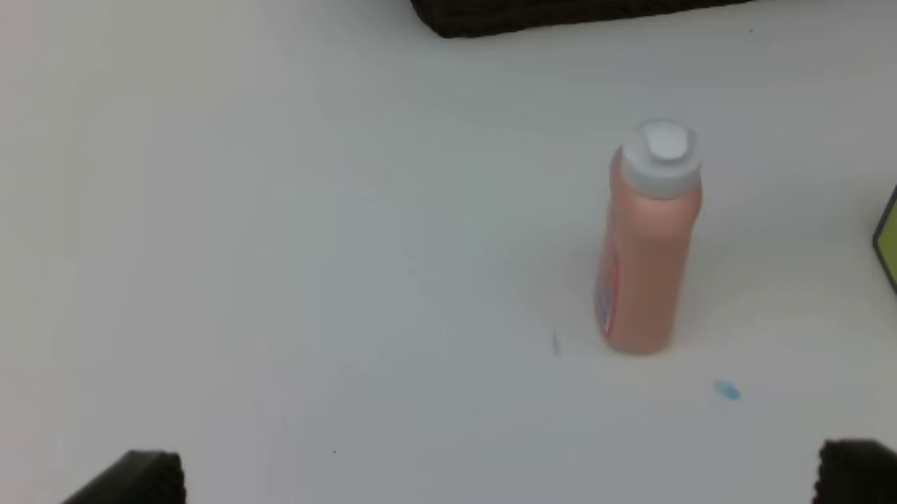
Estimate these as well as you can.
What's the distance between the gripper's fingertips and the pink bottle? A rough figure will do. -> 10 inches
